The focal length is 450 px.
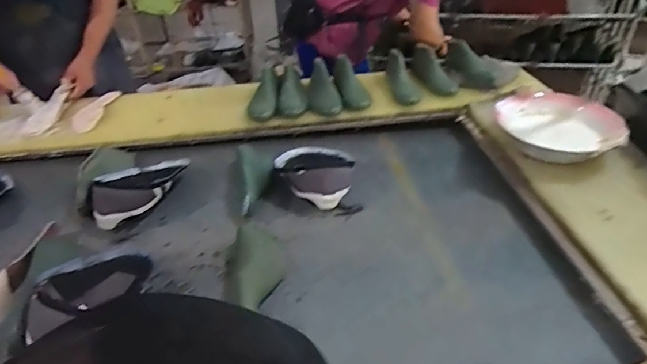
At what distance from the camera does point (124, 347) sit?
304mm

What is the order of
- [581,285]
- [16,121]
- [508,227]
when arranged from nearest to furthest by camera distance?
[581,285] → [508,227] → [16,121]

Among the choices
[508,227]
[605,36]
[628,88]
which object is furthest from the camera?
[605,36]

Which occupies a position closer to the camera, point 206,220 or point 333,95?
point 206,220

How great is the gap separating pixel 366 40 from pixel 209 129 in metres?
0.635

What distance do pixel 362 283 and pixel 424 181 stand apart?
0.324m

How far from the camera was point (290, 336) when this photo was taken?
1.176 feet

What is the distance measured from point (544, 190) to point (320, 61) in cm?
63.5

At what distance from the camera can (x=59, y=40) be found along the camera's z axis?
134.0 centimetres

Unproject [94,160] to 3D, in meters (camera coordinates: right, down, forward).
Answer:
(-0.498, -0.047, 0.975)

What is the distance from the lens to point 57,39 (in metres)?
1.331

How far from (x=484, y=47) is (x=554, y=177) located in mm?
1342

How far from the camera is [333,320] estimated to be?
0.724m

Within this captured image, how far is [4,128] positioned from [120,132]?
0.305 metres

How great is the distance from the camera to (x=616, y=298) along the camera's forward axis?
0.681m

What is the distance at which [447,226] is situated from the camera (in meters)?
0.878

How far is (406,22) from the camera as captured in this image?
1.780 meters

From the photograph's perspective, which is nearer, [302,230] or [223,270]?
[223,270]

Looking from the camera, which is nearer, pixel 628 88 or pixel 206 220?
pixel 206 220

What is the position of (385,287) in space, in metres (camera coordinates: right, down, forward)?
(0.107, 0.181, 0.773)

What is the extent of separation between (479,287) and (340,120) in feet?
1.778

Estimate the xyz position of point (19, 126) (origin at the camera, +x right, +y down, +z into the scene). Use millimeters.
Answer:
(-794, -144, 1175)

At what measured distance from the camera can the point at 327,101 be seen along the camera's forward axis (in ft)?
3.743
